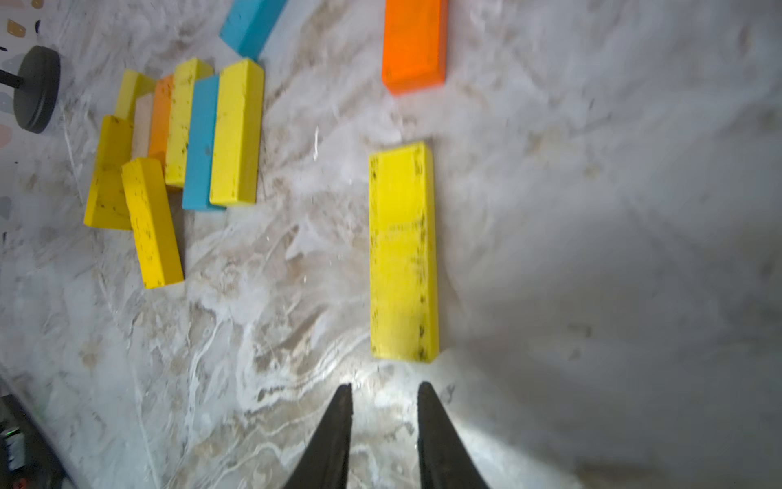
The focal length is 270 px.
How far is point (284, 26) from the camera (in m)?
0.19
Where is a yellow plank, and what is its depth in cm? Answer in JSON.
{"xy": [142, 172], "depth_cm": 20.2}
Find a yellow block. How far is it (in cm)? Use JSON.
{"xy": [403, 243], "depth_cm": 12.2}
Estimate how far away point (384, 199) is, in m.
0.13
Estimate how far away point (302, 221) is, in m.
0.17
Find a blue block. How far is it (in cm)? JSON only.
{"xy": [205, 94], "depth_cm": 19.8}
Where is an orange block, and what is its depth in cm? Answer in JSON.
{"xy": [416, 19], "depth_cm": 12.7}
